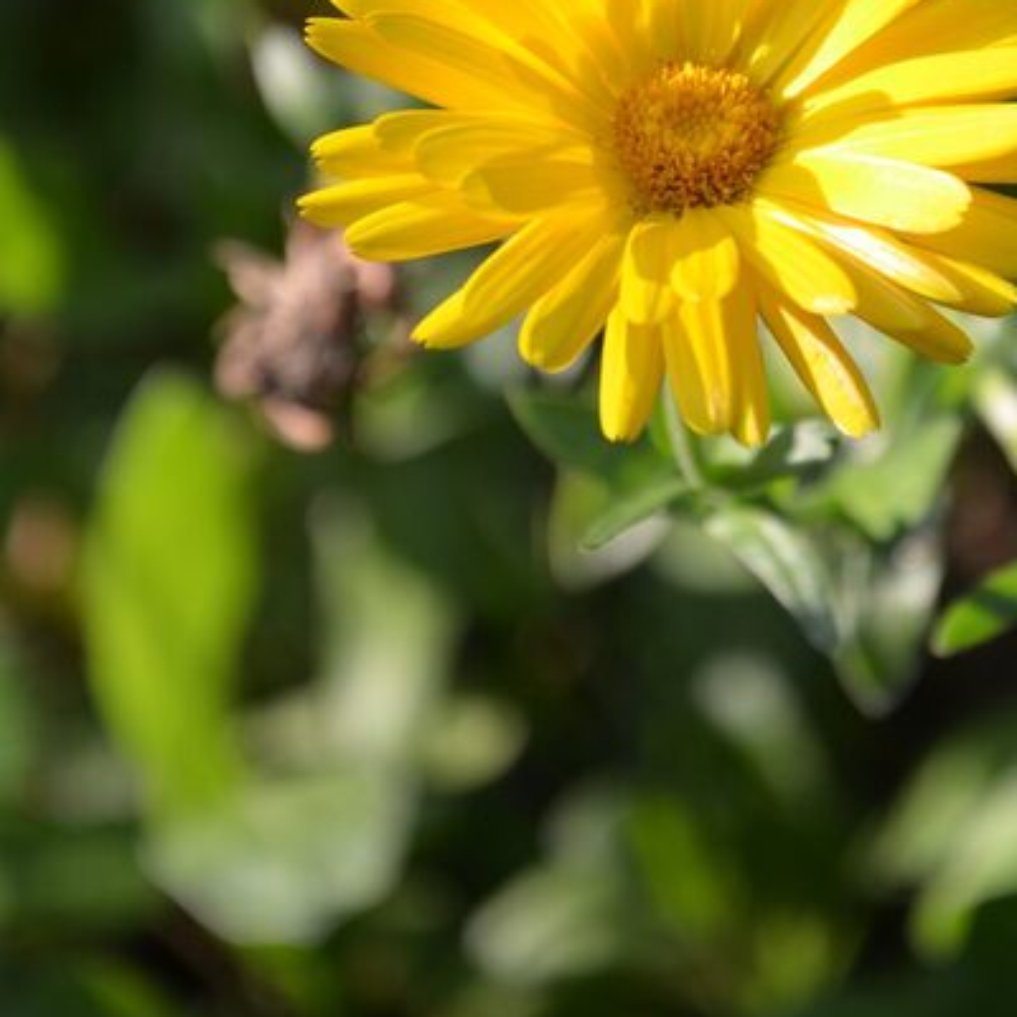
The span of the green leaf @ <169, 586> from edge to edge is 0.7 inches.
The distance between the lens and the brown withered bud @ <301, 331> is 12.5 inches.
